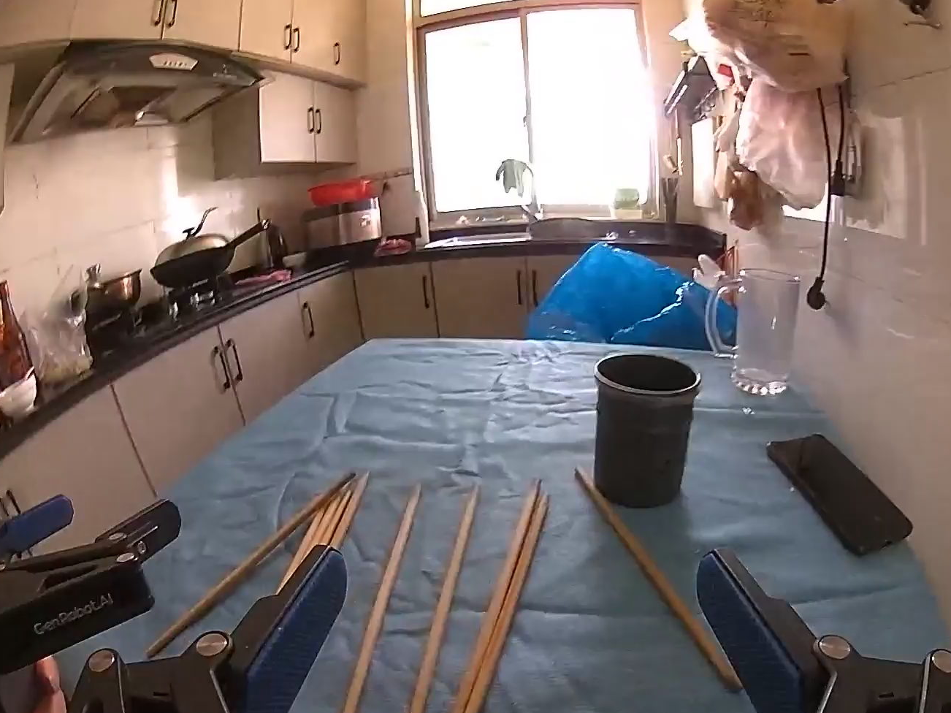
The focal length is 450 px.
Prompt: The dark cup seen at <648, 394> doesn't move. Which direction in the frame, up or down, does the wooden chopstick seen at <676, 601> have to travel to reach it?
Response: up

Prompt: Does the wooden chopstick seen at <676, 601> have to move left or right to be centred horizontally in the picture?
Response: left

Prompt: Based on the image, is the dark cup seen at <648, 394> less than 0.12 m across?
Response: yes

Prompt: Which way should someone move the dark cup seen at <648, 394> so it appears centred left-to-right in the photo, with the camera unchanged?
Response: left

